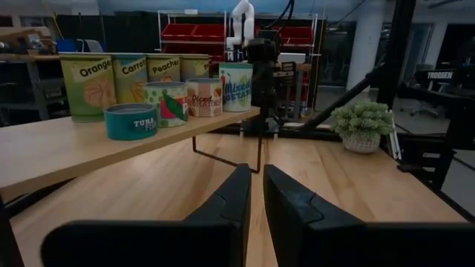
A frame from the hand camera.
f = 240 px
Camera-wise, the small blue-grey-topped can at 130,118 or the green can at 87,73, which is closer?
small blue-grey-topped can
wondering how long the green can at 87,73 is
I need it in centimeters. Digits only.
9.7
